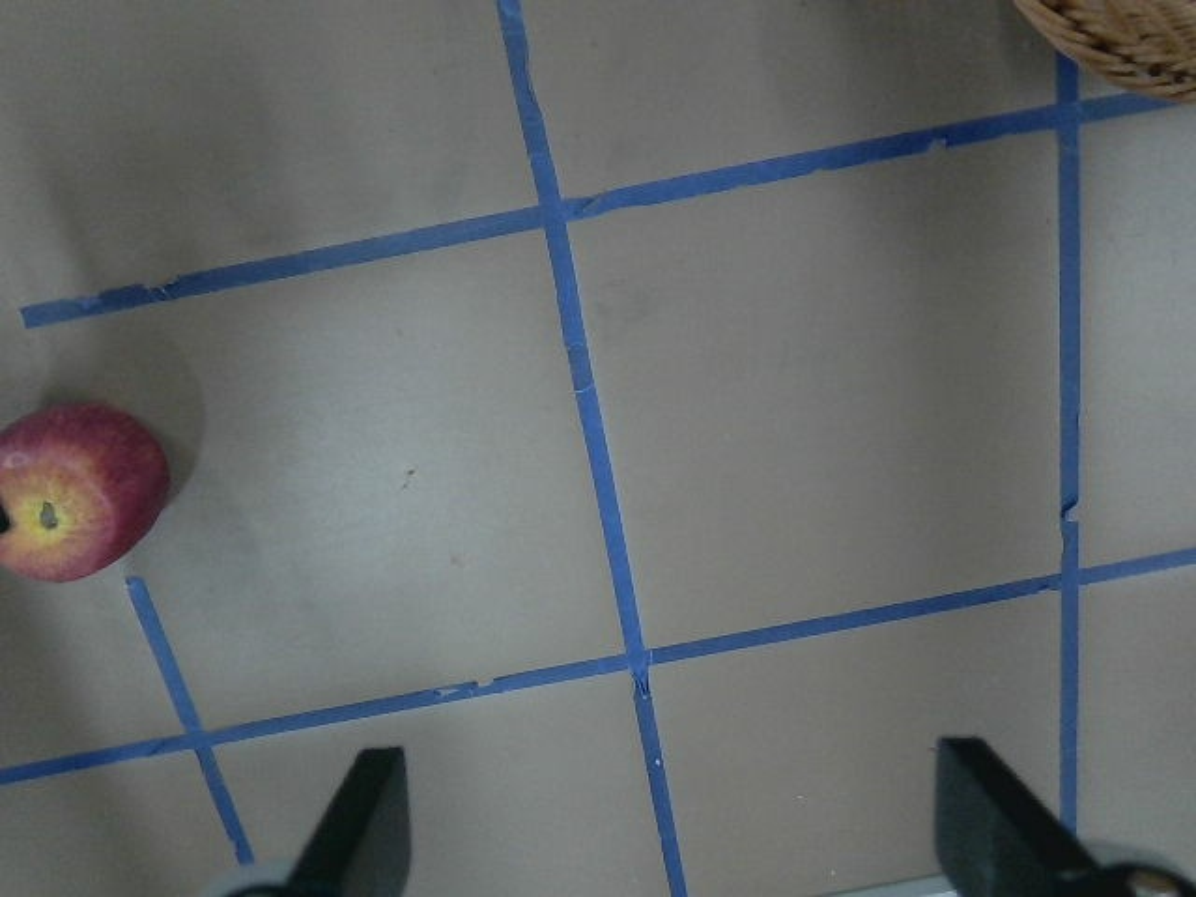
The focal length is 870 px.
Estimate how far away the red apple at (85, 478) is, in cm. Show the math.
True size ≈ 7.5 cm
Endpoints: (85, 404), (85, 574)
Apparent size = 574 - 404 = 170 px
Distance from the camera = focal length * true size / apparent size = 870 * 7.5 / 170 = 38.4 cm
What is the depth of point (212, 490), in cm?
42.9
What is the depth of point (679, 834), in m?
0.512
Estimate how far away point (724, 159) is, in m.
0.388
